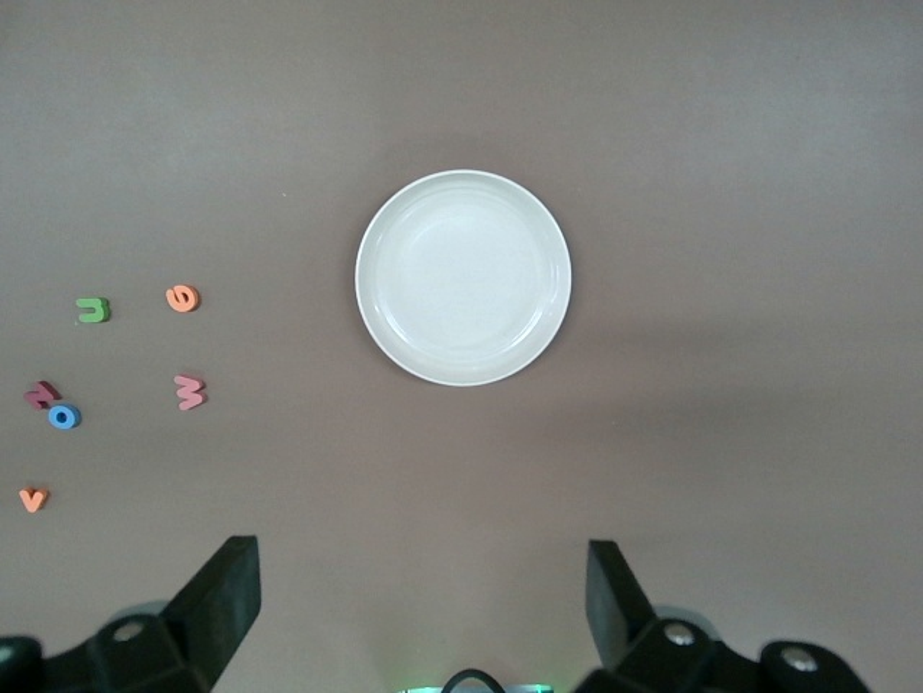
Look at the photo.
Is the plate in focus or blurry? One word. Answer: Focus
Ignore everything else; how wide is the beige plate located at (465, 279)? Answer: 19.9 cm.
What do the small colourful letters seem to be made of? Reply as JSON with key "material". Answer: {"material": "plastic or foam"}
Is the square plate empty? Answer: The plate is empty, but it's round, not square.
